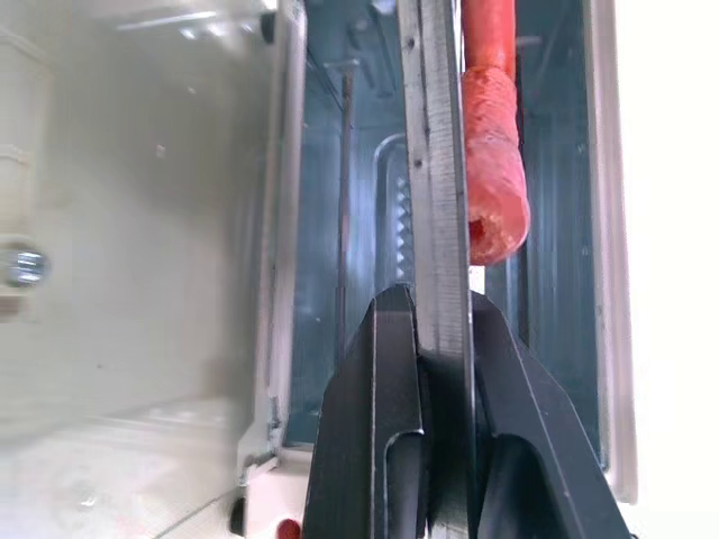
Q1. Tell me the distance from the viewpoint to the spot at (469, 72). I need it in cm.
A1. 11.3 centimeters from the camera.

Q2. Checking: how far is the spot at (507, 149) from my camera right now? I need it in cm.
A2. Looks like 9.7 centimeters.

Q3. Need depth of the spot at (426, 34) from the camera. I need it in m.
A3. It's about 0.063 meters away.

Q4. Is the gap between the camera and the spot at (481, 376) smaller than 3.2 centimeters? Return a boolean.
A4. false

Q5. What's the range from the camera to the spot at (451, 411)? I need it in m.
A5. It's about 0.061 meters away.

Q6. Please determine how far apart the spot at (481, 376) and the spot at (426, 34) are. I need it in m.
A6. Just about 0.049 meters.

